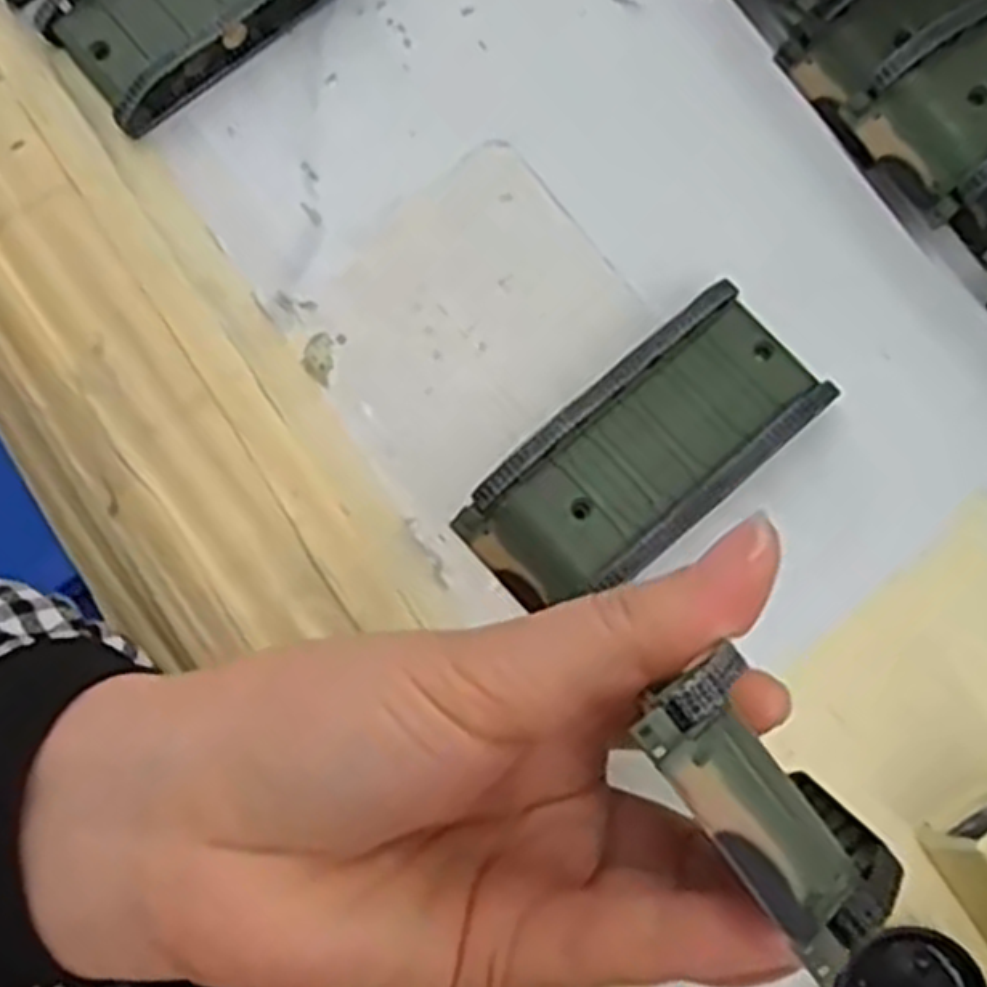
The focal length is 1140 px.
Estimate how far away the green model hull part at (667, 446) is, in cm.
29.6
